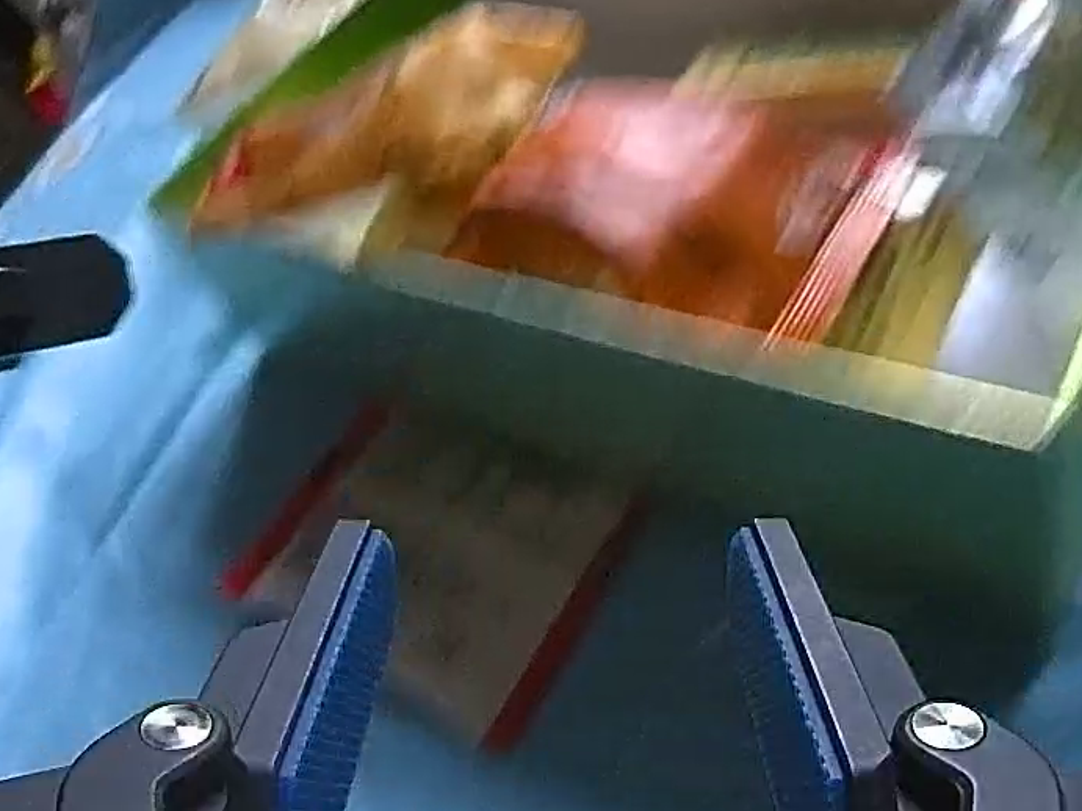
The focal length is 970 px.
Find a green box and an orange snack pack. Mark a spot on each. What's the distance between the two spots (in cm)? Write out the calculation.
Green box: at (934, 492), depth ≈ 13.5 cm
Orange snack pack: at (655, 194), depth ≈ 18.7 cm
Gap across the image ≈ 6.2 cm
Depth gap = 18.7 - 13.5 = 5.2 cm
Total distance = √(gap across the image² + depth gap²) = √(6.2² + 5.2²) = 8.1 cm
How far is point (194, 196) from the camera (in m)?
0.291
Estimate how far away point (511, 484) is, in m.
0.229
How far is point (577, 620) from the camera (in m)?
0.200
